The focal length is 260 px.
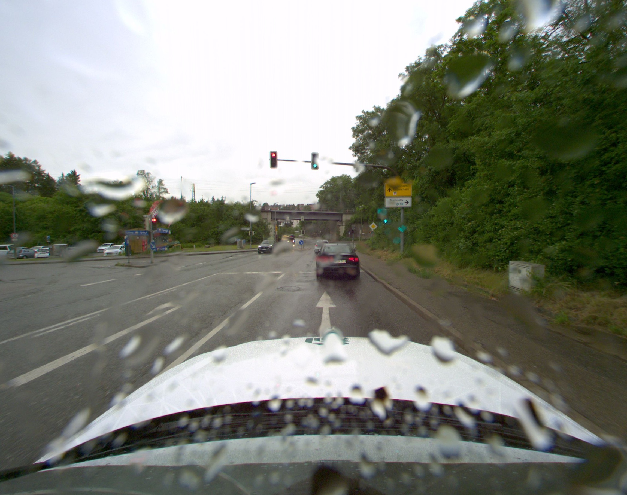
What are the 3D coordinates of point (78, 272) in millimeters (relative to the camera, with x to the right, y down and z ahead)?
(-13037, 1323, 15291)

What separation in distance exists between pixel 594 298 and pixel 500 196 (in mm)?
3818

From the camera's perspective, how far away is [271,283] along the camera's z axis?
9.37 m

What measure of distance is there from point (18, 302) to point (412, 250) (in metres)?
16.0

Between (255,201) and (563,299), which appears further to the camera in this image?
(255,201)

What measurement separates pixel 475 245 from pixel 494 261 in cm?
155

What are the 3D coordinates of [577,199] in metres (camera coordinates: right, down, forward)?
(5.37, -0.97, 5.13)

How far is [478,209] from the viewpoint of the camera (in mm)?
8109

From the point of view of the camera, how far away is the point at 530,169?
21.4 ft

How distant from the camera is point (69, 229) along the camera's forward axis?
159 ft

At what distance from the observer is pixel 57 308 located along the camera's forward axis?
661 cm

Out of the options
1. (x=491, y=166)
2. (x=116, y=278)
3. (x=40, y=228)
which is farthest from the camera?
(x=40, y=228)

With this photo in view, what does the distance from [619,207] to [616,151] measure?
102 cm

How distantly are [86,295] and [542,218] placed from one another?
1262 centimetres

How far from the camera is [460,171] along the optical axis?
14394 millimetres

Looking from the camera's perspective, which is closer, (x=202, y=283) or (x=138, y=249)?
(x=202, y=283)

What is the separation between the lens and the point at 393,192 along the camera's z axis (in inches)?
618

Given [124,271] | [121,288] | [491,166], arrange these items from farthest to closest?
[124,271]
[121,288]
[491,166]

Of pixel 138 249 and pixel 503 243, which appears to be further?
pixel 138 249

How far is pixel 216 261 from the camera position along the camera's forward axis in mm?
19892

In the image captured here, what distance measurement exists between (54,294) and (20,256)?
37714mm

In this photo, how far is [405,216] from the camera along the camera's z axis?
18297mm

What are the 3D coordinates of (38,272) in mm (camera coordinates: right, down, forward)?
(-16155, 1422, 16304)
